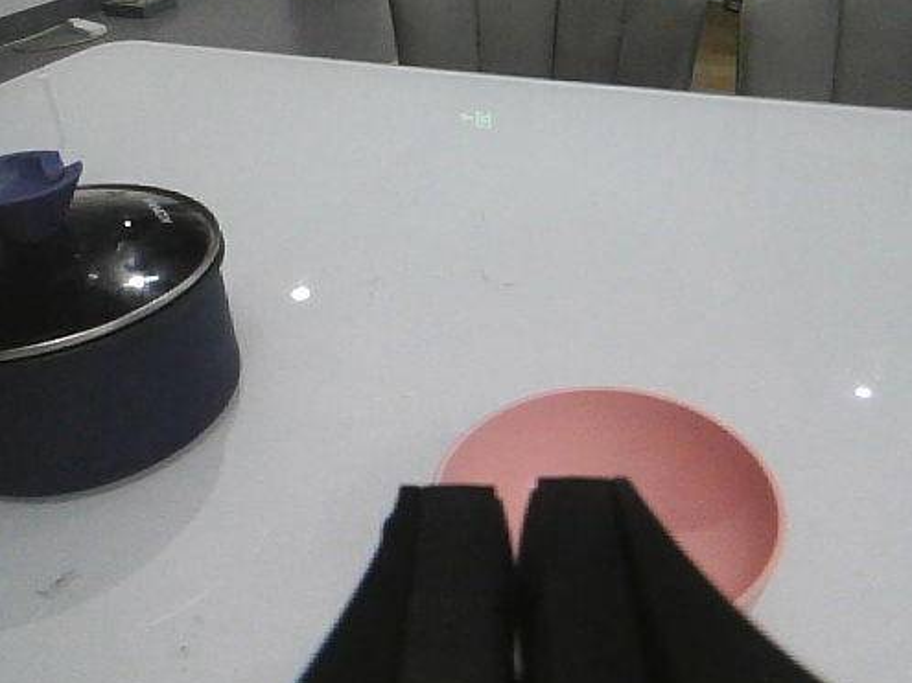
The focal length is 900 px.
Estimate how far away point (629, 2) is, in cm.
130.3
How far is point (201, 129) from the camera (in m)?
0.86
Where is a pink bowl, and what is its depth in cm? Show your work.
Pixel: (706, 485)
Opposite edges: (466, 434), (783, 525)
Size in the image = √((783 - 466)² + (525 - 434)²) = 330 px
Real size ≈ 13.0 cm
Depth = focal length × real size / size in the image = 900 × 13.0 / 330 = 35.5 cm
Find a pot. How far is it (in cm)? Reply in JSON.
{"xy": [76, 343], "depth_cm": 39.9}
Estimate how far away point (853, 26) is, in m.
1.19
